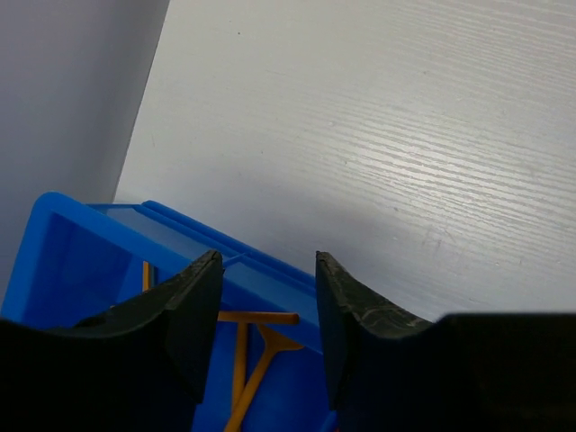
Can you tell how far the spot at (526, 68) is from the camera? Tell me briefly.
Somewhere near 19.1 cm.
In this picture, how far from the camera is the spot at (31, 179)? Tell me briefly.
23.3 cm or so.
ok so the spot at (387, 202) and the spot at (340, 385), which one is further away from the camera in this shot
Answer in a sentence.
The farther one is the spot at (387, 202).
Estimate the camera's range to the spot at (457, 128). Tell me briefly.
Roughly 20.1 cm from the viewpoint.
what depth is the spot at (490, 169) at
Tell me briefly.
About 19.8 cm.
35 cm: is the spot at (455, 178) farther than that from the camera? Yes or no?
no
